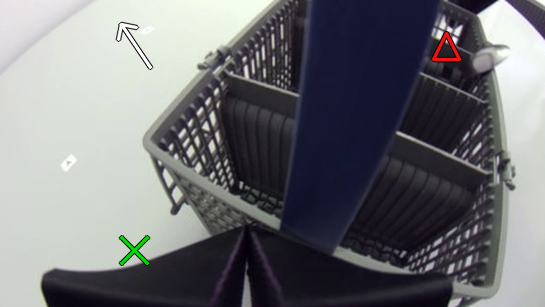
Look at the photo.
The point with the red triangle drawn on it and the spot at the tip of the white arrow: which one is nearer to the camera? The point with the red triangle drawn on it.
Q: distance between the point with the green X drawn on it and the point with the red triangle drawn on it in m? 0.279 m.
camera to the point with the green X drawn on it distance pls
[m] 0.197 m.
